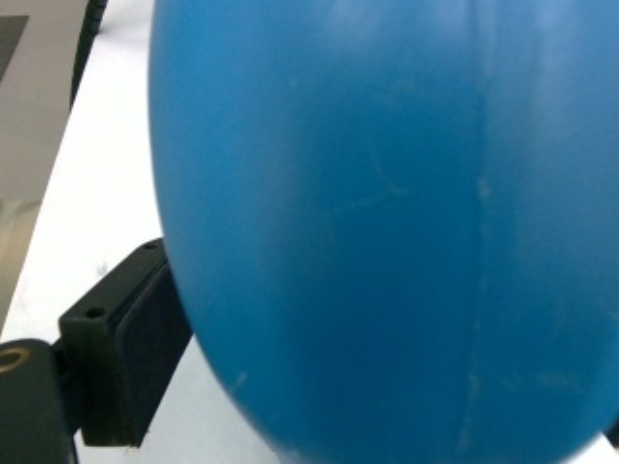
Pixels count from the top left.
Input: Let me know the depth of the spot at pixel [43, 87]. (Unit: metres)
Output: Around 1.268 m.
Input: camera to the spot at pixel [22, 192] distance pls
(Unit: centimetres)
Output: About 106.0 cm from the camera.
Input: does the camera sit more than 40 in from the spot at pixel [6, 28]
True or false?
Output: true
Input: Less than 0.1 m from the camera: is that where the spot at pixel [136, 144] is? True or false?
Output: false
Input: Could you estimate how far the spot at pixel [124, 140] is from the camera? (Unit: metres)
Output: Maybe 0.247 m.
